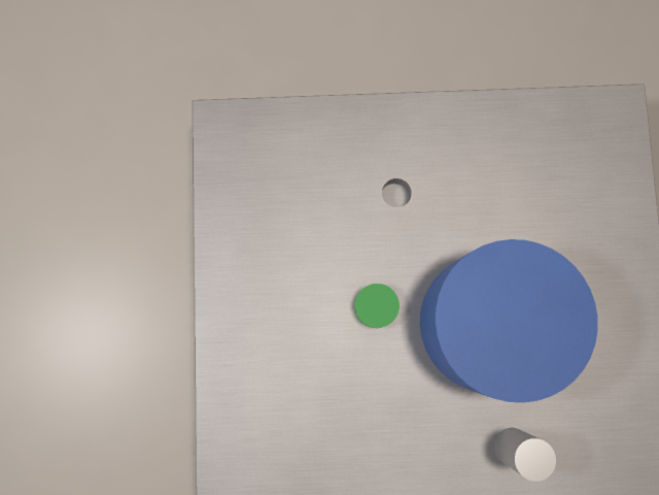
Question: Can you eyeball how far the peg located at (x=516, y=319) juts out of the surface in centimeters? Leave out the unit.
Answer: 4.0

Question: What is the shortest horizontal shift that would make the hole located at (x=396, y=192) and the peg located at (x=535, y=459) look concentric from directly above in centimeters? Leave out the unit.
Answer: 10.8

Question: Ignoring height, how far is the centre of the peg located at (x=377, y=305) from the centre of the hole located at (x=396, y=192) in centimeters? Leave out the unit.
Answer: 4.7

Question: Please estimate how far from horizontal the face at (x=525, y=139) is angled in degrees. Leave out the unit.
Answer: 0

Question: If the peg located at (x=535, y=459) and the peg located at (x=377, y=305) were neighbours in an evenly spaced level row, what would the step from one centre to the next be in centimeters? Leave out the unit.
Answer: 7.5

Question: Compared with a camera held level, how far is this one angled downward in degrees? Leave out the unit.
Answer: 82

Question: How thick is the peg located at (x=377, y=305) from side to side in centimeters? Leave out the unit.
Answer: 1.7

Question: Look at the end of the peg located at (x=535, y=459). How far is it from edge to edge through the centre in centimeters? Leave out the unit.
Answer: 1.4

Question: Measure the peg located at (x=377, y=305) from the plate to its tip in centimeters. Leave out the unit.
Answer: 0.7

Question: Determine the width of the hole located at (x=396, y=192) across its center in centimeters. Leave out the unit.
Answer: 1.2

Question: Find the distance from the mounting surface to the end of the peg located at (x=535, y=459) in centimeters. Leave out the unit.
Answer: 2.9

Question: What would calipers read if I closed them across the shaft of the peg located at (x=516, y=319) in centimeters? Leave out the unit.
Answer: 5.5

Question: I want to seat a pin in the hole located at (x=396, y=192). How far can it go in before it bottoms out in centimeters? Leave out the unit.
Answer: 1.0

